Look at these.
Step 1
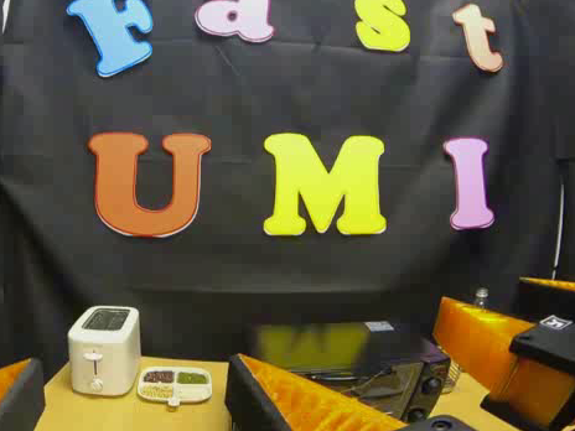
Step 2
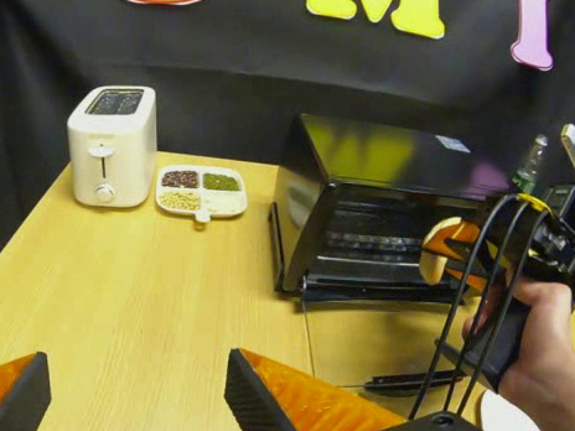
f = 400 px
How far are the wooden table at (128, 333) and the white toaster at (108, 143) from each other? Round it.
roughly 29 centimetres
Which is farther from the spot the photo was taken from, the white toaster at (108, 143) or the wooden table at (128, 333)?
the white toaster
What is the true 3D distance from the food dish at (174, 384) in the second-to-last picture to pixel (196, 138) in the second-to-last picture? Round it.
roughly 68 centimetres
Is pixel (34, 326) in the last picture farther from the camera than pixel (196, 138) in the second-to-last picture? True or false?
false
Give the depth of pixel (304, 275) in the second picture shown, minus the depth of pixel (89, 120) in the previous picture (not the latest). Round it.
-41 centimetres
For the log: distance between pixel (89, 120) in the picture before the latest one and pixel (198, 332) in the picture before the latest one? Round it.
roughly 69 centimetres
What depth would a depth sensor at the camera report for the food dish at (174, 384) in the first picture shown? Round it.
roughly 72 centimetres
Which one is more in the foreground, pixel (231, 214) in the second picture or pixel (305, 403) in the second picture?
pixel (305, 403) in the second picture
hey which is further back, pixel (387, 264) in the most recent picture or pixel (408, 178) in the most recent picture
pixel (387, 264) in the most recent picture
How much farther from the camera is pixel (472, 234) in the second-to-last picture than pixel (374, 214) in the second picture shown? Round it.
52 centimetres
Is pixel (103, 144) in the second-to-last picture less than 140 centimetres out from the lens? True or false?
true
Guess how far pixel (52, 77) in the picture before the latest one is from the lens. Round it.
roughly 84 centimetres
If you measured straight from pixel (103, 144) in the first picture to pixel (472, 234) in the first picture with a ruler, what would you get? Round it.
roughly 111 centimetres
